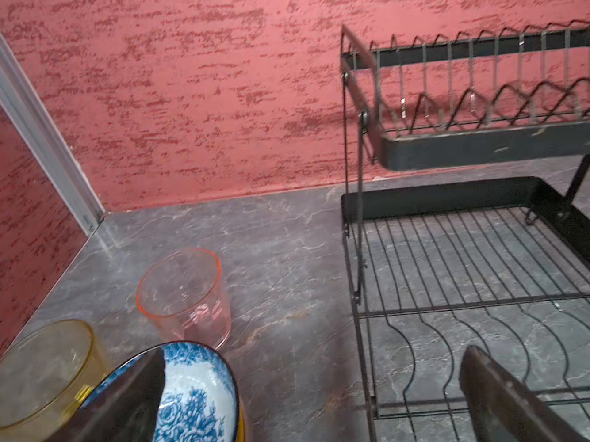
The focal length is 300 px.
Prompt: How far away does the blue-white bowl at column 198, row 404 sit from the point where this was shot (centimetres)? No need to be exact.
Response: Approx. 23 centimeters.

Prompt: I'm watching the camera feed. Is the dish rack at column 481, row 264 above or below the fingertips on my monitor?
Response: Above.

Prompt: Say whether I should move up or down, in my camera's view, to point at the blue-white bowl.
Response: Down.

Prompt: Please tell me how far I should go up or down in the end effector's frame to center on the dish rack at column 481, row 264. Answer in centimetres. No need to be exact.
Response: Down: 15 centimeters.

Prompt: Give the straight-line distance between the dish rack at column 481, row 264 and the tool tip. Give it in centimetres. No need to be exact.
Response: Approx. 35 centimeters.

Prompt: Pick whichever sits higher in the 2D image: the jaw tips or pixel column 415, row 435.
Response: The jaw tips.

